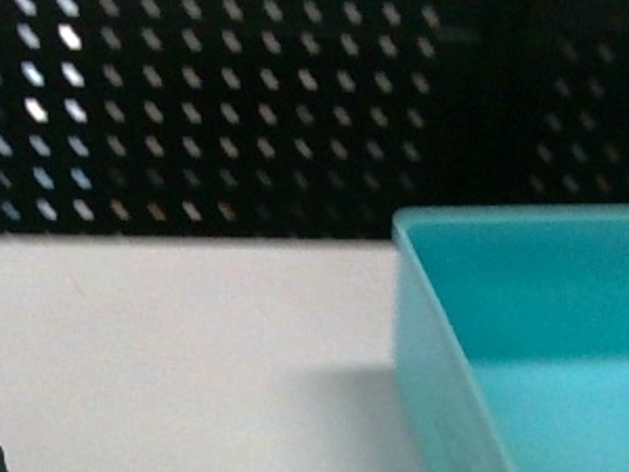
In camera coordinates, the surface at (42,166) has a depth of 82.3 centimeters.
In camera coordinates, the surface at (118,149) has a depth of 82.5 centimeters.
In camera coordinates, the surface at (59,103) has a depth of 79.5 centimeters.
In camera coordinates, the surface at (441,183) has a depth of 88.7 centimeters.
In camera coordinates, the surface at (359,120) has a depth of 84.2 centimeters.
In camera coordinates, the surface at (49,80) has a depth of 78.3 centimeters.
